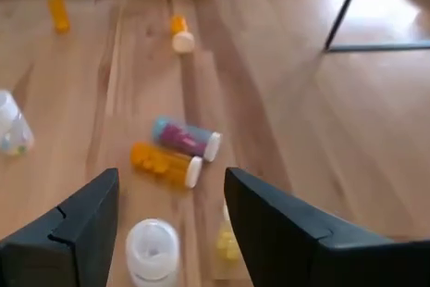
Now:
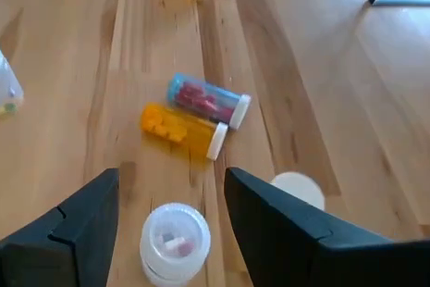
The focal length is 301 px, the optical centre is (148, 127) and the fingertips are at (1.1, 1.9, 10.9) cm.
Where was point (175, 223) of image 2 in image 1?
[154, 234]
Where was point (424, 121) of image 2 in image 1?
[371, 149]
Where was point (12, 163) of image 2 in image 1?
[24, 196]
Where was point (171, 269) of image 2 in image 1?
[151, 270]
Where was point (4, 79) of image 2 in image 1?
[17, 126]
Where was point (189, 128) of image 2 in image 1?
[170, 161]
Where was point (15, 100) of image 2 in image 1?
[26, 143]
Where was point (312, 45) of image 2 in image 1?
[276, 87]
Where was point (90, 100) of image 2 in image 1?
[88, 141]
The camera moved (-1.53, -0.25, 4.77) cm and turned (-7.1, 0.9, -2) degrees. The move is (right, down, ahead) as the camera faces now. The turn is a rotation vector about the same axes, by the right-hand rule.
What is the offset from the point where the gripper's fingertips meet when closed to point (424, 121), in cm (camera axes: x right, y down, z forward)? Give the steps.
Match in image 1: (371, 149)
Lens distortion: small
With the camera's turn undone = (371, 149) rotated by (7.1, -0.9, 2) degrees = (363, 119)
Disparity in x = 363 − 424 = -61 px
Pixels from centre = 363 − 148 = 215 px
Depth = (focal length × move right − pixels from centre × move ahead) ÷ disparity = (301 × (-1.53) − 215 × 4.77) ÷ (-61) = (-460.53 − 1025.55) ÷ (-61) = -1486.08 ÷ (-61) = 24.4 cm
Right of the camera ≈ 22.8 cm
Down from the camera ≈ -0.5 cm
From the fingertips = (right, down, depth) − fingertips = (22.8, -0.5, 24.4) − (1.1, 1.9, 10.9) = (21.7, -2.4, 13.5) cm
Would the fingertips close on that exact spot? no
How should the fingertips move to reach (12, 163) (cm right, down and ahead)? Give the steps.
Match in image 1: (24, 196)
Lens distortion: small
With the camera's turn undone = (24, 196) rotated by (7.1, -0.9, 2) degrees = (19, 154)
Disparity in y = 154 − 163 = -9 px, too small to triangulate
Depth ≈ 22.3 cm
Right of the camera = (x − centre x) × depth ÷ focal length = (12 − 148) × 22.3 ÷ 301 = -10.1 cm
Down from the camera = (y − centre y) × depth ÷ focal length = (163 − 127) × 22.3 ÷ 301 = 2.7 cm
From the fingertips = (right, down, depth) − fingertips = (-10.1, 2.7, 22.3) − (1.1, 1.9, 10.9) = (-11.2, 0.8, 11.4) cm
Would the fingertips close on that exact spot? no
